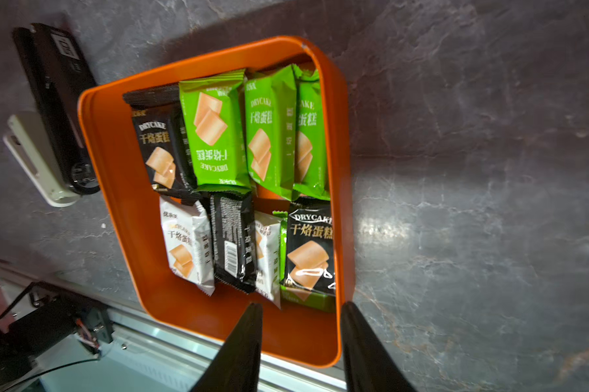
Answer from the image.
Give me the range from the camera to the black packet near (231, 208). I need it in centimeters.
Answer:
The camera is separated from the black packet near (231, 208) by 17.2 cm.
Tell me how far into the scene the green cookie packet near (312, 166) sits, measured from the camera. I need it in centimeters.
Answer:
The green cookie packet near (312, 166) lies at roughly 14.4 cm from the camera.
Need the vertical delta between the gripper's pointing axis and the green cookie packet near (312, 166) in gripper coordinates. I need it in centimeters.
Answer:
Aligning the fingers with the green cookie packet near (312, 166), as seen in the wrist camera, takes a vertical move of 3.7 cm up.
How far forward must the end effector still travel before its fingertips draw level with the white packet near (185, 222)? I need it in centimeters.
Answer:
The gripper's remaining advance to be level with the white packet near (185, 222) is 9.4 cm.
The white packet near (185, 222), relative to the gripper: left side or right side?
Answer:
To grasp the white packet near (185, 222), the jaws have to slide left.
